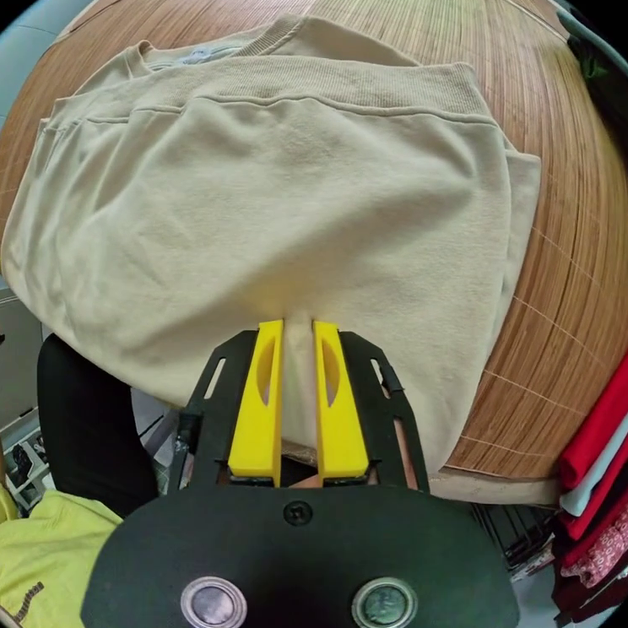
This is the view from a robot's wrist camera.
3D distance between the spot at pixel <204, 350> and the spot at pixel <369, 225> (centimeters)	15
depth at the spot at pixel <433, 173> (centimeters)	14
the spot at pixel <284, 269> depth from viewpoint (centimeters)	15
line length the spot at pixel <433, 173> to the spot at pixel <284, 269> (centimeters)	13
